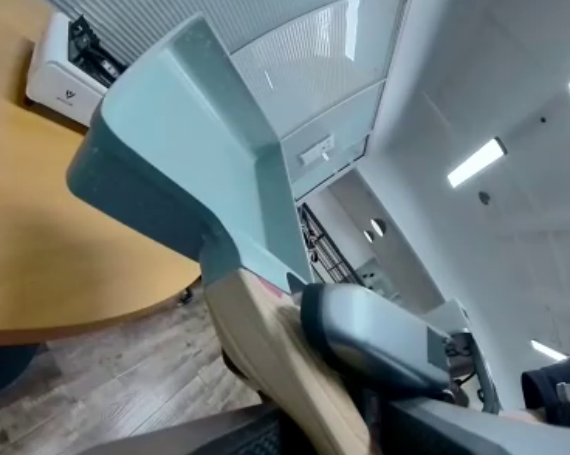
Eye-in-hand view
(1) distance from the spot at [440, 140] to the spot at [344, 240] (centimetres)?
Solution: 242.7
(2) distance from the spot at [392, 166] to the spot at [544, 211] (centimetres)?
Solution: 257.1
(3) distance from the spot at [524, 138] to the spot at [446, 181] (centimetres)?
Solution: 139.5
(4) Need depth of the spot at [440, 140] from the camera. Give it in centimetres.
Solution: 277.0
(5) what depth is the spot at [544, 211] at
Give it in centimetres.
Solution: 168.8
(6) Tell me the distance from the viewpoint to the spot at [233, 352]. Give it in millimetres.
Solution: 81
